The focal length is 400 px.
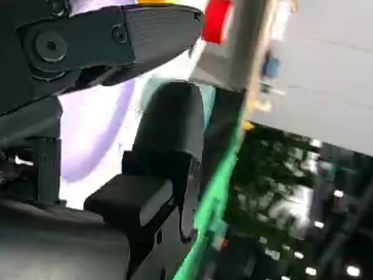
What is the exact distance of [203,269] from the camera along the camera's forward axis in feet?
4.988

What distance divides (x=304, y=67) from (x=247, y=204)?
248.4 cm

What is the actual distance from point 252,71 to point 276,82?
38.6 cm

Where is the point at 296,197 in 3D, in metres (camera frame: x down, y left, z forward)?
(0.651, -1.226, 4.703)

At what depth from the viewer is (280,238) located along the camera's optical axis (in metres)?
4.694

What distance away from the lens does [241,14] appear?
2228 millimetres

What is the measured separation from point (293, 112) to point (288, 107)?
0.162ft

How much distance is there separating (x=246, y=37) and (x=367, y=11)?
59.2cm

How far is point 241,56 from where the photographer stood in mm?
2344

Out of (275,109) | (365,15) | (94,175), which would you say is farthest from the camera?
(275,109)

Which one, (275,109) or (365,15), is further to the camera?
(275,109)

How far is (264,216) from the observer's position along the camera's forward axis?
4633mm

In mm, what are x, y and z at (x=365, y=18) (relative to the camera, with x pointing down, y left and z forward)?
(-607, -888, 2141)

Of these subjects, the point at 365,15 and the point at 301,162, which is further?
the point at 301,162

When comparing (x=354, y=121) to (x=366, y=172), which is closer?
(x=354, y=121)

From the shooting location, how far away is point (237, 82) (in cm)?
243.2

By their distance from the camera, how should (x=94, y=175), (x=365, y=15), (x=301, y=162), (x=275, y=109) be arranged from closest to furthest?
(x=94, y=175)
(x=365, y=15)
(x=275, y=109)
(x=301, y=162)

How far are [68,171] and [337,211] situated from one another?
5.044 meters

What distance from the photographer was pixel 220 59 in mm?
2386

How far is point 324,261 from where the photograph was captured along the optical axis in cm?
506.7

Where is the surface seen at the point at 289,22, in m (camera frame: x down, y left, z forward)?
(-0.631, -0.548, 2.259)

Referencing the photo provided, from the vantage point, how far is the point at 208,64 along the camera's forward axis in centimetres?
242.5

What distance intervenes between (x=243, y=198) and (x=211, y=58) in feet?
8.232
